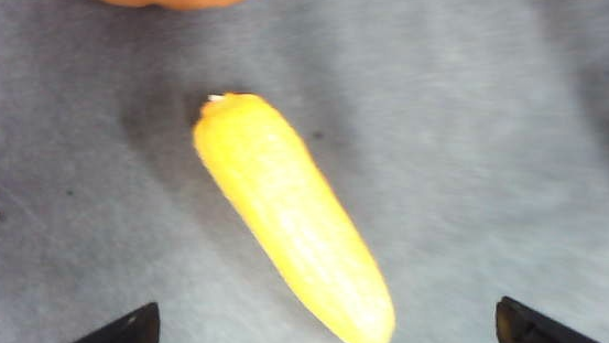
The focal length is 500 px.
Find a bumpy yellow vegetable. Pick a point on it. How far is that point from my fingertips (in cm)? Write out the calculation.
Where the fingertips would meet: pixel (329, 316), depth ≈ 13.3 cm
Bumpy yellow vegetable: pixel (259, 161), depth ≈ 20.9 cm
Forward = object depth - fingertip depth = 20.9 - 13.3 = 7.6 cm
Right of the fingertips ≈ -2.9 cm
Down from the fingertips ≈ -4.9 cm
Total distance = √(forward² + right² + down²) = √(7.6² + (-2.9)² + (-4.9)²) = 9.5 cm
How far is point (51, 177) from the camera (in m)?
0.219
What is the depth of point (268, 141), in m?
0.211
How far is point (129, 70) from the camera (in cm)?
23.3
